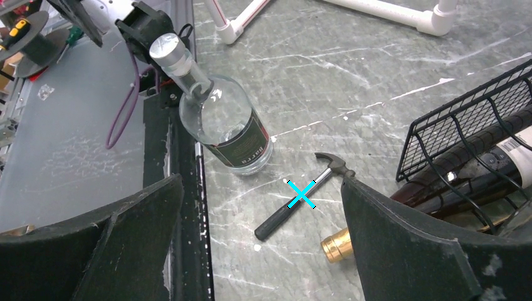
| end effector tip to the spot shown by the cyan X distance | 25.8 cm |
